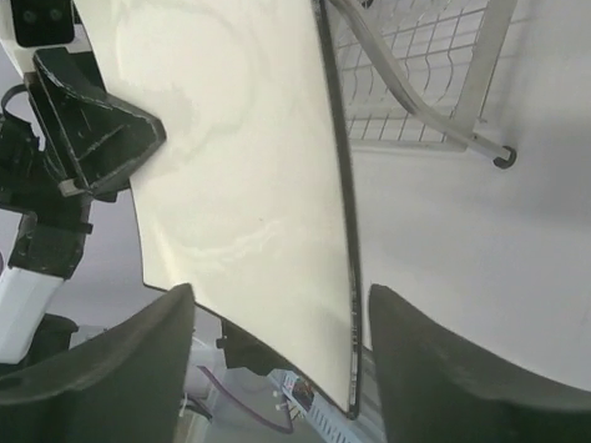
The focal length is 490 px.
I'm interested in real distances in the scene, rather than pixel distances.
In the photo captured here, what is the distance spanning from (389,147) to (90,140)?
46.3 cm

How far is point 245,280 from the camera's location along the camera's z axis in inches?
8.86

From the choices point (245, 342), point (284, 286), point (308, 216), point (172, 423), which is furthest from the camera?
point (245, 342)

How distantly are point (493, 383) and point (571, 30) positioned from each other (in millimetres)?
521

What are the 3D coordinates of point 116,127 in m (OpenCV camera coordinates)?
(-0.107, -0.056, 0.288)

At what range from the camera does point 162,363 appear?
0.106m

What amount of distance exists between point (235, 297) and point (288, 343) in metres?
0.042

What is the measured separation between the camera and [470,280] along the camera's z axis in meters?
0.506

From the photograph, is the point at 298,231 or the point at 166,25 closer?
the point at 298,231

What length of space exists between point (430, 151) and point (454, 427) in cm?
57.1

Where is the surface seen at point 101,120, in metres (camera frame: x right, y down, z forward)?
(-0.119, -0.062, 0.296)

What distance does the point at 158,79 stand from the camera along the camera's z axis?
24.2 cm

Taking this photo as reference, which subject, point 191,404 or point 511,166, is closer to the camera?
point 511,166

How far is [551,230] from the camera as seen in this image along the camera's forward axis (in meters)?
0.444

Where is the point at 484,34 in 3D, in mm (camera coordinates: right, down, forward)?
(184, -182, 479)

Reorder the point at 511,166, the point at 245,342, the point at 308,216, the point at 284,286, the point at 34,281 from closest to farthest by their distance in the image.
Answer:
the point at 308,216 < the point at 284,286 < the point at 34,281 < the point at 511,166 < the point at 245,342

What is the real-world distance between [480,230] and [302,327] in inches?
14.64

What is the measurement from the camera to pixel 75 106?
1.014ft

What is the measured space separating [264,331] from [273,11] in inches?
5.35

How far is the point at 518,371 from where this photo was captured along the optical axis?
78 millimetres

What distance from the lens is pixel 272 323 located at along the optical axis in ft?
0.707

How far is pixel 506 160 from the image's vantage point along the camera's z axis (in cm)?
49.6

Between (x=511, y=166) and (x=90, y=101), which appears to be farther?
(x=511, y=166)
